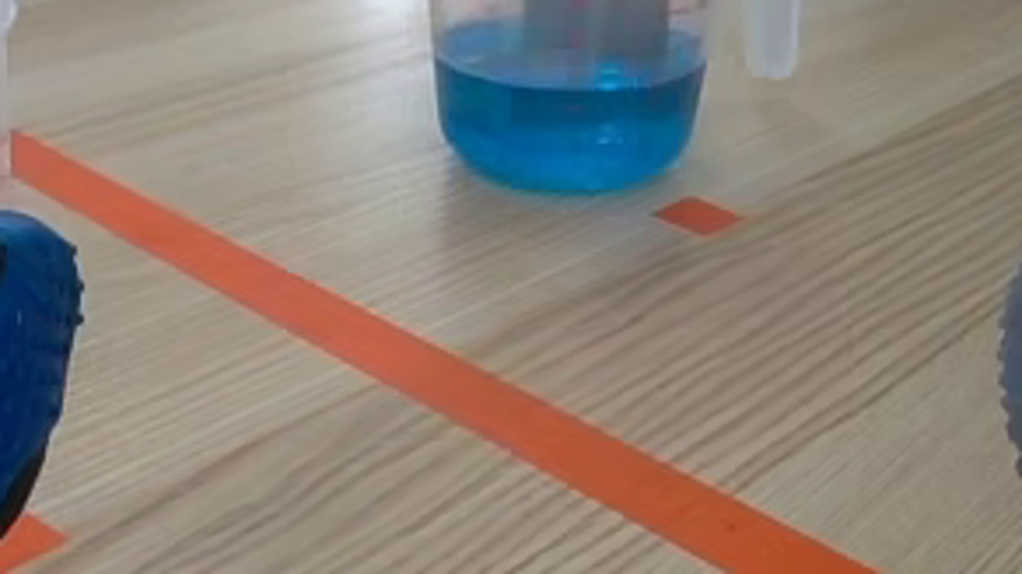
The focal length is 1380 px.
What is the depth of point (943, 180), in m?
0.407
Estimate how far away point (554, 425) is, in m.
0.288
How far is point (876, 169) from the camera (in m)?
0.415
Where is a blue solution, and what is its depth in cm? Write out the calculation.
Pixel: (533, 117)
Edges: (440, 101), (695, 117)
Size in pixels = √((695 − 440)² + (117 − 101)²) = 256 px
Actual size ≈ 7.4 cm
Depth = focal length × actual size ÷ size in pixels = 1380 × 7.4 ÷ 256 = 39.9 cm
